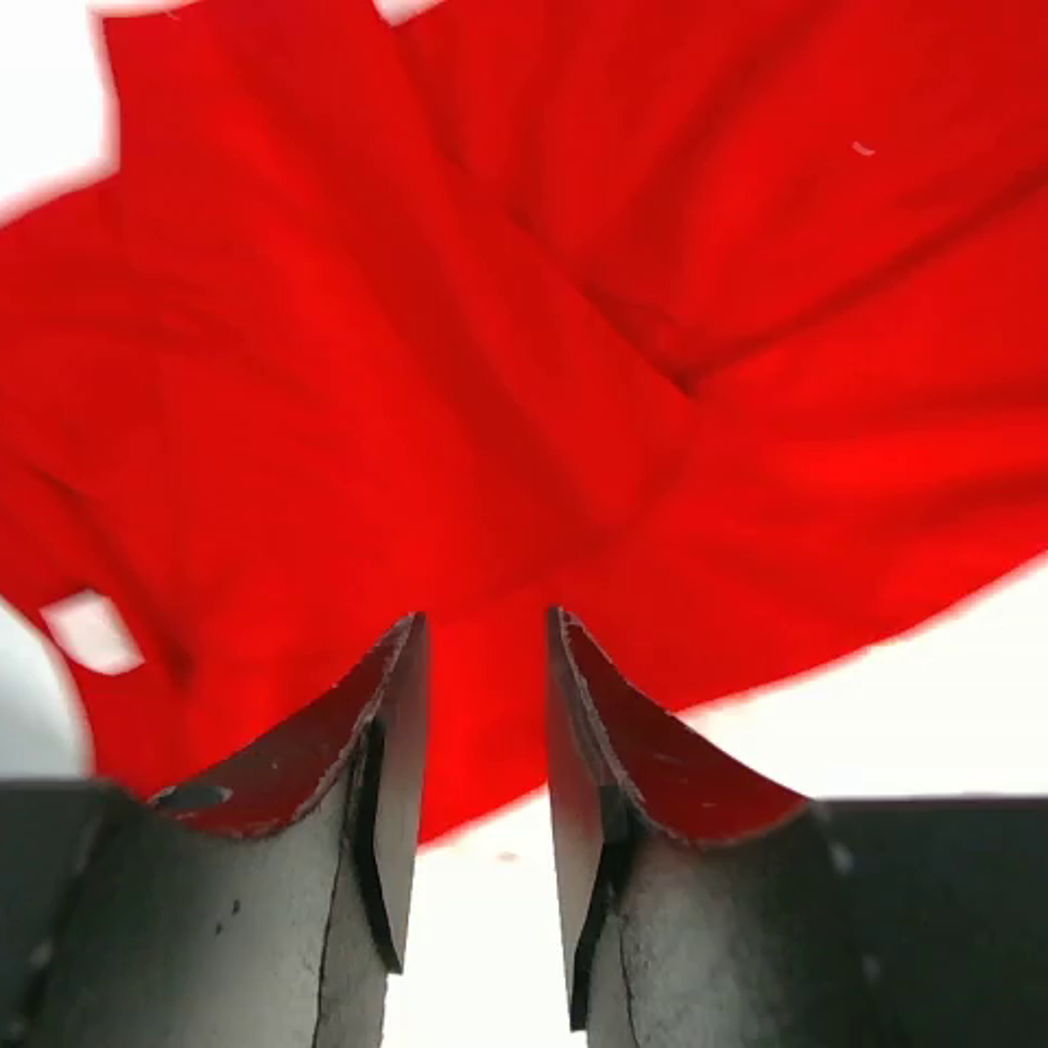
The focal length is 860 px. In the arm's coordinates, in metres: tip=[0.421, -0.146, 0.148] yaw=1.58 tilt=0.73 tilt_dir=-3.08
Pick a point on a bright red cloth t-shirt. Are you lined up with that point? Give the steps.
Bright red cloth t-shirt: at (435, 328)
Spot straight below the gripper: (506, 526)
Offset right in the picture ≈ -0.022 m
Offset up in the picture ≈ 0.061 m
Picture right, in the arm's axes = (cos(yaw), sin(yaw)) = (cos(1.58), sin(1.58)) = (-0.009, 1.000)
Picture up, in the arm's axes = (-sin(yaw), cos(yaw)) = (-1.000, -0.009)
Move = offset right · picture right + offset up · picture up = -0.022 · (-0.009, 1.000) + 0.061 · (-1.000, -0.009) = (-0.061, -0.023) m
New position = tip + move = (0.421, -0.146) + (-0.061, -0.023) = (0.360, -0.169) m
Length of the move = √((-0.061)² + (-0.023)²) = 0.065 m
Lined up (within 0.02 m)? 0.065 ≥ 0.02, so no
